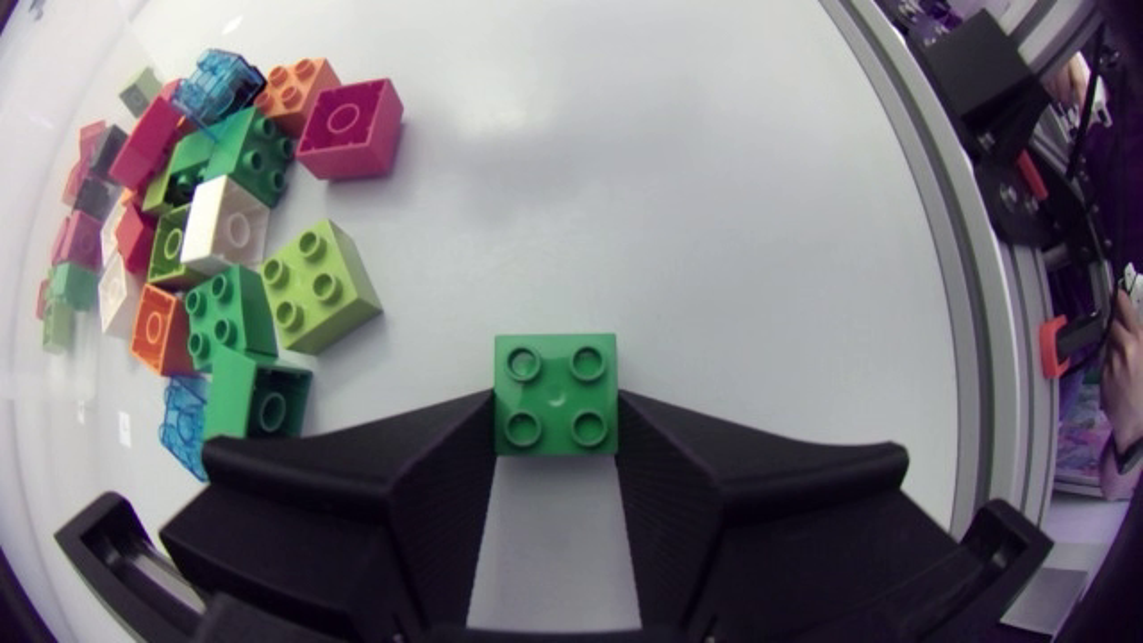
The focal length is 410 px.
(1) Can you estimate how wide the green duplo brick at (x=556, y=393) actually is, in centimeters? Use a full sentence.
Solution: The physical width of the green duplo brick at (x=556, y=393) comes out to 3.2 cm.
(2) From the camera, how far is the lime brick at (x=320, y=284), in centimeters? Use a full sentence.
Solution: The lime brick at (x=320, y=284) has a depth from the camera of 10.8 cm.
